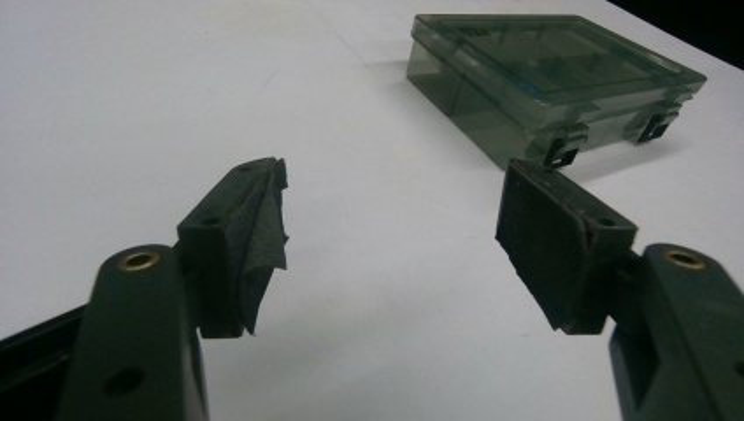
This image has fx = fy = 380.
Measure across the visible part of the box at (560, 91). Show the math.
Physical span ≈ 20.5 cm
Edge pixels: (421, 89), (691, 93)
Span in pixels = √((691 − 421)² + (93 − 89)²) = 270 px
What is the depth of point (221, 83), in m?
0.26
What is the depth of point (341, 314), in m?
0.16
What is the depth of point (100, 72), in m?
0.24
